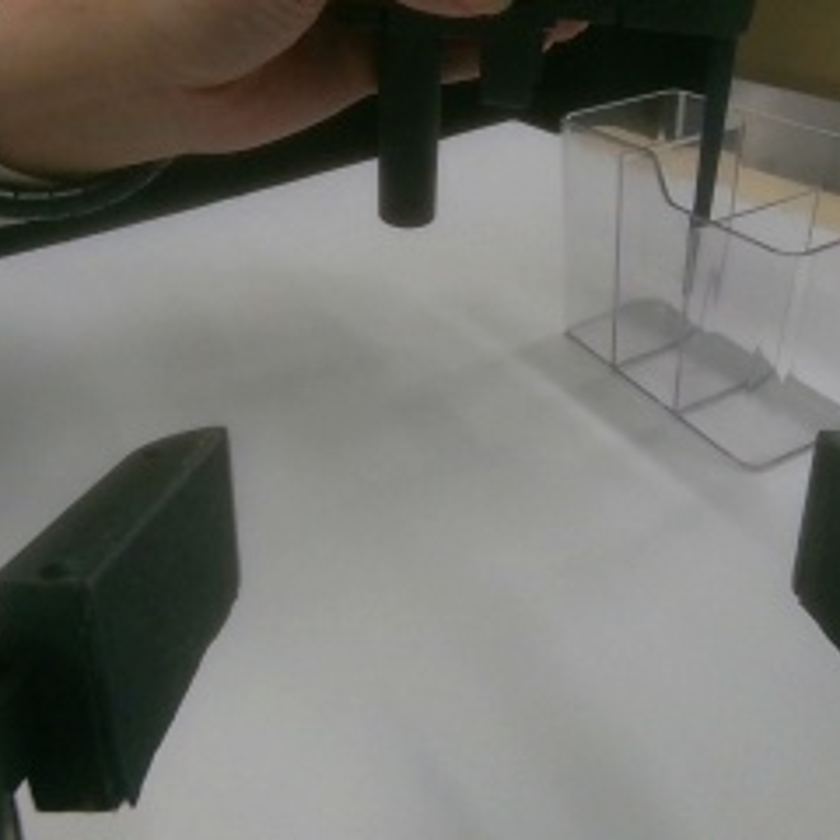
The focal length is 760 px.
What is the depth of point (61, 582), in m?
0.06
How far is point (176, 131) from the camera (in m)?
0.26
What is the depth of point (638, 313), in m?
0.30
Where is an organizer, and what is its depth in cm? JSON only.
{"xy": [740, 264], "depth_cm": 24.1}
